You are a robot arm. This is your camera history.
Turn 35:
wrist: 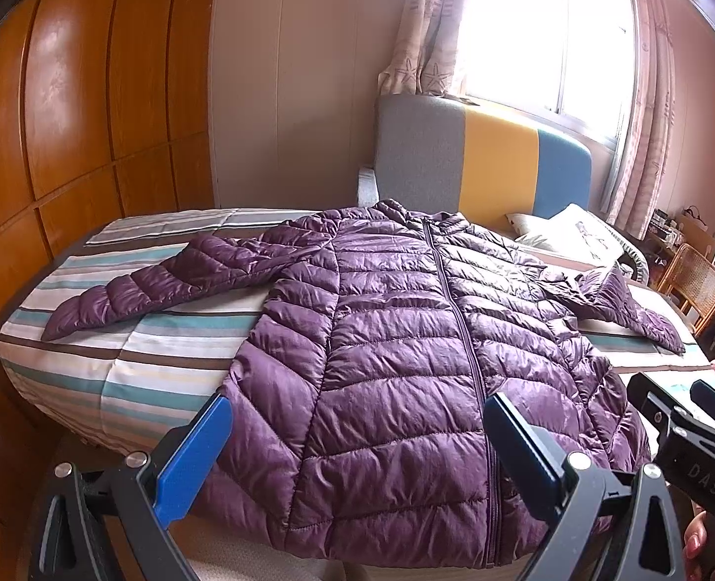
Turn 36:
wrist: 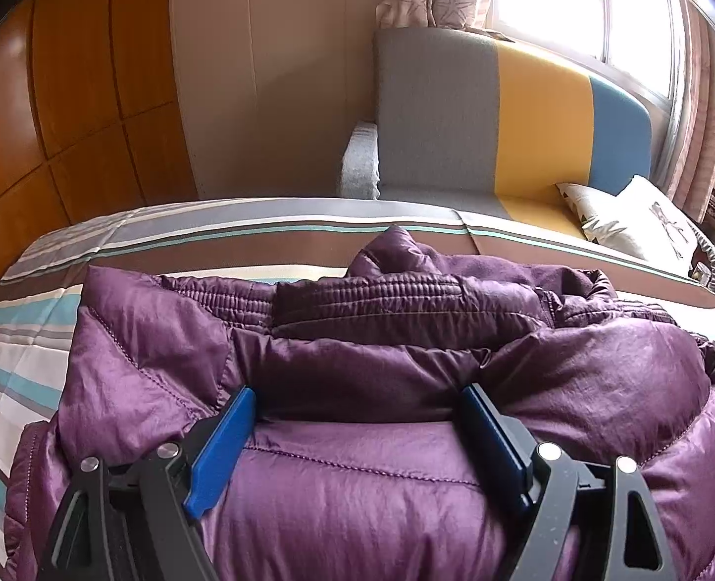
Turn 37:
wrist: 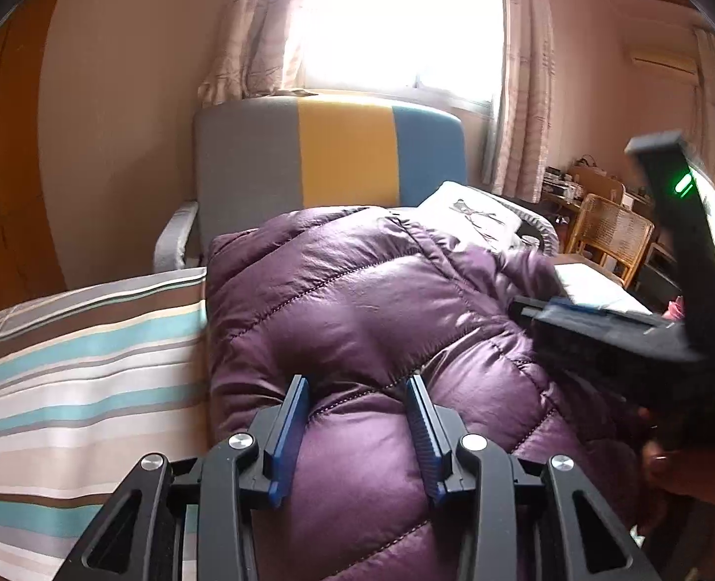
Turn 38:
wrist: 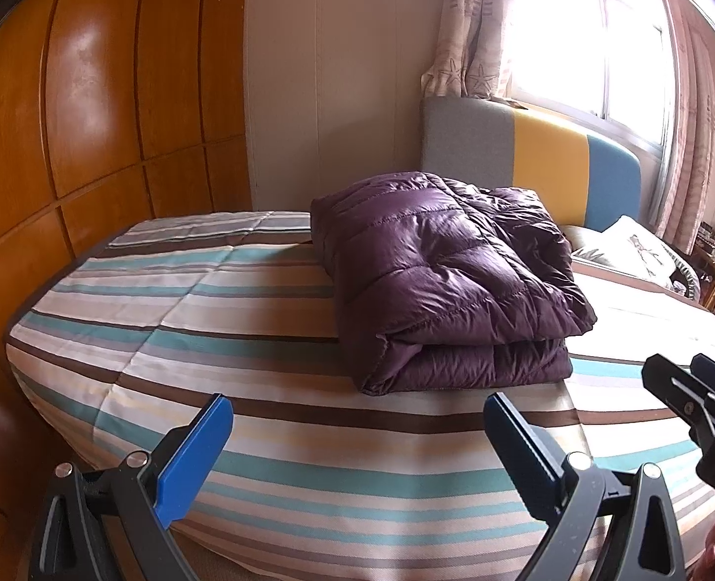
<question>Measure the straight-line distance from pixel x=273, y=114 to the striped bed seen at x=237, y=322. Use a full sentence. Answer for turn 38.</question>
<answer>The striped bed seen at x=237, y=322 lies at a distance from pixel x=273, y=114 of about 1521 millimetres.</answer>
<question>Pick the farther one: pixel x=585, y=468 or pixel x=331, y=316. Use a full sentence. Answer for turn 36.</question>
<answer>Comparing how far pixel x=585, y=468 and pixel x=331, y=316 are from the camera, the farther is pixel x=331, y=316.</answer>
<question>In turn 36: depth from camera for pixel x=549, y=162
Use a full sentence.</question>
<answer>The range from the camera to pixel x=549, y=162 is 795 millimetres.</answer>
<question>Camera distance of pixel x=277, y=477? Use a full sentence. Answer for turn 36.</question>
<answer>From where the picture was taken, pixel x=277, y=477 is about 77 millimetres away.</answer>
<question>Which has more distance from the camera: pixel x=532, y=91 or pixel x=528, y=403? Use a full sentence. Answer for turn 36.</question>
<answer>Out of pixel x=528, y=403 and pixel x=532, y=91, the one further from the camera is pixel x=532, y=91.</answer>
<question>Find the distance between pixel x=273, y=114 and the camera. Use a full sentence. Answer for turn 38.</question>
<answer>Looking through the camera, pixel x=273, y=114 is about 1432 millimetres away.</answer>
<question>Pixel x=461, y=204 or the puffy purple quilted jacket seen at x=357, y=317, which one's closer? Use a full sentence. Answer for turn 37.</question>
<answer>Of the two, the puffy purple quilted jacket seen at x=357, y=317 and pixel x=461, y=204, the one nearest the camera is the puffy purple quilted jacket seen at x=357, y=317.</answer>
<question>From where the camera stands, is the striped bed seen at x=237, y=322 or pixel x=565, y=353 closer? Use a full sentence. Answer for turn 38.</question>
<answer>Of pixel x=565, y=353 and the striped bed seen at x=237, y=322, the one nearer the lens is pixel x=565, y=353.</answer>
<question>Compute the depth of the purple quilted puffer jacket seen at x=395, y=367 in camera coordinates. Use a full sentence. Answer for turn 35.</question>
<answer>The depth of the purple quilted puffer jacket seen at x=395, y=367 is 265 millimetres.</answer>
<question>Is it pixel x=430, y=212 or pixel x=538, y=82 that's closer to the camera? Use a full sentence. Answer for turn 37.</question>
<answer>Between pixel x=430, y=212 and pixel x=538, y=82, the one closer to the camera is pixel x=430, y=212.</answer>
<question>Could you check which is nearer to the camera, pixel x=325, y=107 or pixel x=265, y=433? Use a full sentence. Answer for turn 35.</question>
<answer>Comparing pixel x=325, y=107 with pixel x=265, y=433, the nearer to the camera is pixel x=265, y=433.</answer>
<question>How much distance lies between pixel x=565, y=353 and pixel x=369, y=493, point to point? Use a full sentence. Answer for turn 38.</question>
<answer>The distance of pixel x=565, y=353 from pixel x=369, y=493 is about 220 millimetres.</answer>
